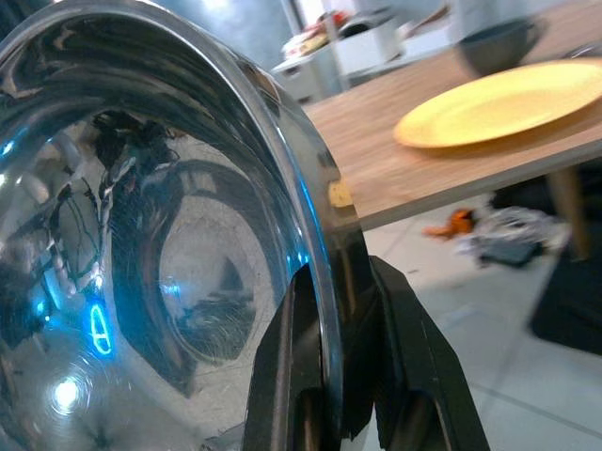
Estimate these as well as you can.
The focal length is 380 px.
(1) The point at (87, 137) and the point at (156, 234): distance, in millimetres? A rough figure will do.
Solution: ~45 mm
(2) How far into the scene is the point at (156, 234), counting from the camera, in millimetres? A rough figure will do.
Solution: ~145 mm
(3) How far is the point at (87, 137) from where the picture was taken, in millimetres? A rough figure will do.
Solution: ~143 mm
